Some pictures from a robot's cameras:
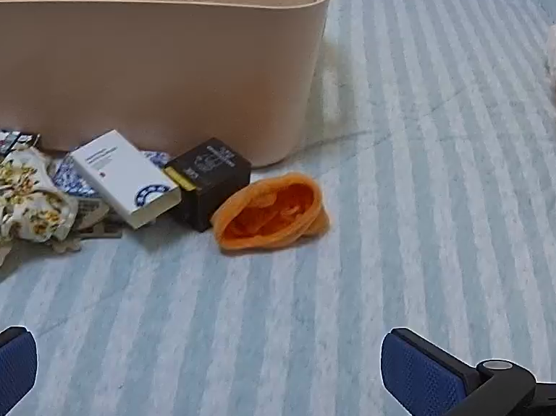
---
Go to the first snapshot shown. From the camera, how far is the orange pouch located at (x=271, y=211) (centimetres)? approx. 29.0 centimeters
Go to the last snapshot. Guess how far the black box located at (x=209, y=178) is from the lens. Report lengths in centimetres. approx. 29.4 centimeters
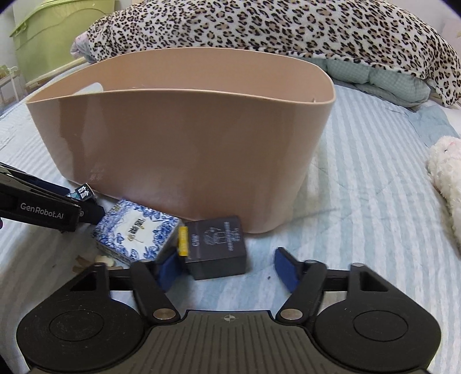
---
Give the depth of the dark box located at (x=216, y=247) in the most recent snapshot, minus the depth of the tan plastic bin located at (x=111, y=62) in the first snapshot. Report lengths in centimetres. -15.4 centimeters
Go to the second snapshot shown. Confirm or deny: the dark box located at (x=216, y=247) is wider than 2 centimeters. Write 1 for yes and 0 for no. 1
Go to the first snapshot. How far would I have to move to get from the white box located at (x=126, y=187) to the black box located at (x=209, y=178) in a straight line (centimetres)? approx. 4.6 centimeters
